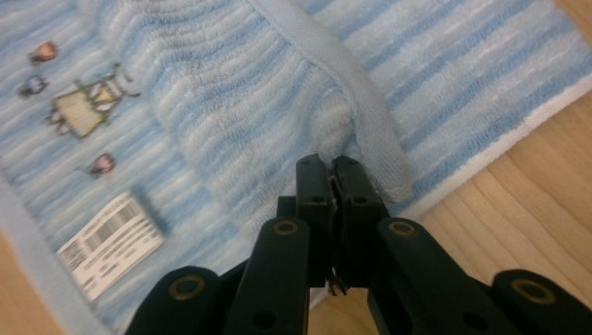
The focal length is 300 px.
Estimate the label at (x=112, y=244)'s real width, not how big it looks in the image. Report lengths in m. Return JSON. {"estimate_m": 0.034}
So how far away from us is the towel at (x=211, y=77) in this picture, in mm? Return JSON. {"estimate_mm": 128}
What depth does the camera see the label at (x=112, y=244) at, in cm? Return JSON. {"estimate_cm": 11.3}
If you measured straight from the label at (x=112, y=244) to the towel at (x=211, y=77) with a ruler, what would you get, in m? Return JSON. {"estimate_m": 0.076}
